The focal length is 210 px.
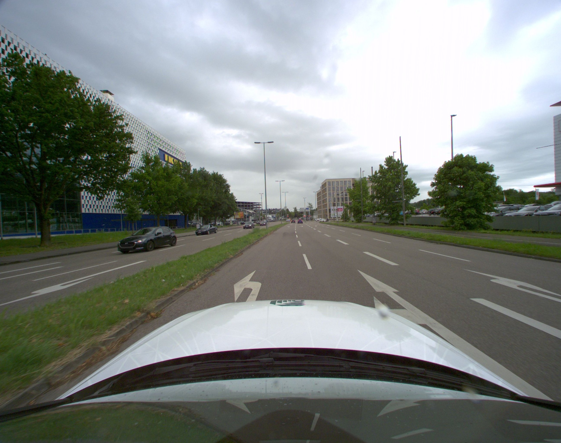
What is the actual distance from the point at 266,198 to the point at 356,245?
18.8 meters

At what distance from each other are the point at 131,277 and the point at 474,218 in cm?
2263

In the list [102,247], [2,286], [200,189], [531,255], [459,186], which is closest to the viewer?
[2,286]

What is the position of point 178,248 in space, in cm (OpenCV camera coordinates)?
(-624, 165, 1235)

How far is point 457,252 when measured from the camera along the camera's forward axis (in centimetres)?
913

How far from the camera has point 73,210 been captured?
46728 millimetres

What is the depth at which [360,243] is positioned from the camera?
12604 mm

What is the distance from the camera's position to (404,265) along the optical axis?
6.62 m

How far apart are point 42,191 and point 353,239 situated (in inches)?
1015

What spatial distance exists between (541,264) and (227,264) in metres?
9.98

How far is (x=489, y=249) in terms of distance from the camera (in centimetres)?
967

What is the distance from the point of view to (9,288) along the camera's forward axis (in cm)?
528

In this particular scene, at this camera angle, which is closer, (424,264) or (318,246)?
(424,264)

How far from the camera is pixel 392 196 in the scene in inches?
1194

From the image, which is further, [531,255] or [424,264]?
[531,255]

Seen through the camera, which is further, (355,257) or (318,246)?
(318,246)

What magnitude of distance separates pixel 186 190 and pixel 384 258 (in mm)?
42883

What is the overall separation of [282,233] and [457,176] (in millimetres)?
16314

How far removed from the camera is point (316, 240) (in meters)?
15.0

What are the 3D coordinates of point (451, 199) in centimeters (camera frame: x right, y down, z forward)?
(1452, -181, 1828)

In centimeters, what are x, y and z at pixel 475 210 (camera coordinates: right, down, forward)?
(1518, -78, 1671)

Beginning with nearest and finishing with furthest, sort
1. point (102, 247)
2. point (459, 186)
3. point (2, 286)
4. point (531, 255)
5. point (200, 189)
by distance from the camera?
1. point (2, 286)
2. point (531, 255)
3. point (102, 247)
4. point (459, 186)
5. point (200, 189)

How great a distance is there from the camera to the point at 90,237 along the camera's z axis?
2352 cm
